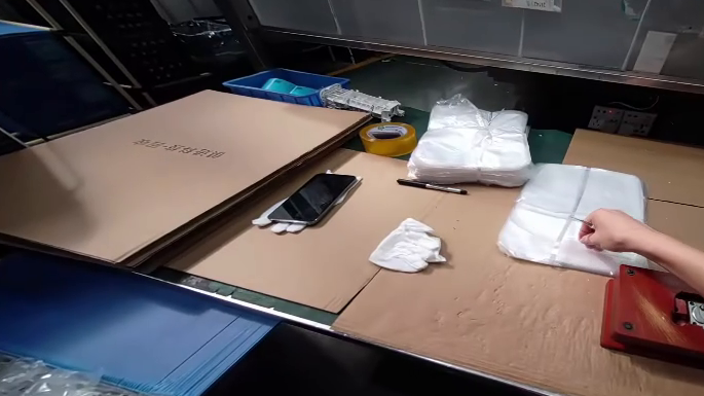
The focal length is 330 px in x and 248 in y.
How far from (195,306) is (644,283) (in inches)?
23.10

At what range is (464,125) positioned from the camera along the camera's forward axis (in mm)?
677

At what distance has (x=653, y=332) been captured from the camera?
23.2 cm

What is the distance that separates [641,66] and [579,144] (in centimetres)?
22.5

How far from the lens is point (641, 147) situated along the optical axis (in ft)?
1.888

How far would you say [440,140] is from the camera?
637 millimetres

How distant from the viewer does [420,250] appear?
46.8 centimetres

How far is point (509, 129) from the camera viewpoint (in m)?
0.647

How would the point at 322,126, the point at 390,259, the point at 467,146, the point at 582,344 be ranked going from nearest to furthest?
the point at 582,344 → the point at 390,259 → the point at 467,146 → the point at 322,126

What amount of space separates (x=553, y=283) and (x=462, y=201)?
24.6 cm

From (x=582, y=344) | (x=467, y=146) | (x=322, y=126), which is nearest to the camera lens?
(x=582, y=344)

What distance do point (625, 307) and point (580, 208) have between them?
25.4cm

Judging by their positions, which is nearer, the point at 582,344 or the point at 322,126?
the point at 582,344

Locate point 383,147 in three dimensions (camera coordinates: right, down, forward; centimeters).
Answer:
(6.2, -14.1, 74.2)

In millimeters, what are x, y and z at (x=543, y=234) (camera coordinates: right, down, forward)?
(265, 69, 432)

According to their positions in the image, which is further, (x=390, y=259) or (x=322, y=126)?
(x=322, y=126)

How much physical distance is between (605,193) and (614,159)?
161mm

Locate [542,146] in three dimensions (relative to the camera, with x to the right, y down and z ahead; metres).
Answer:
(0.393, -0.162, 0.658)

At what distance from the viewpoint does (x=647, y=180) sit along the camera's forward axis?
48.7cm

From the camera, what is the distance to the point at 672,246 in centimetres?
23.0

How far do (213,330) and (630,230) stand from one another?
0.540 metres

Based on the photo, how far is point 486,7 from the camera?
61.8 centimetres
